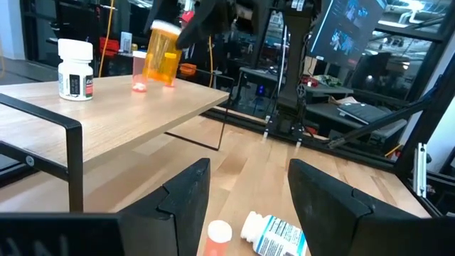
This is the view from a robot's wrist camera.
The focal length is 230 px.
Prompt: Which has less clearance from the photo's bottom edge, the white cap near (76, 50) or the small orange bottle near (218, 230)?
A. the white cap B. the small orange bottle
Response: B.

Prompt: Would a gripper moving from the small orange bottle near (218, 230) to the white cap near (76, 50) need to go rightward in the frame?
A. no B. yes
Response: A.

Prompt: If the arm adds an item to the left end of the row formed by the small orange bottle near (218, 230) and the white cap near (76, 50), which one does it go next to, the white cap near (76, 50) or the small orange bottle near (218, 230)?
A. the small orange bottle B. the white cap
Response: B.

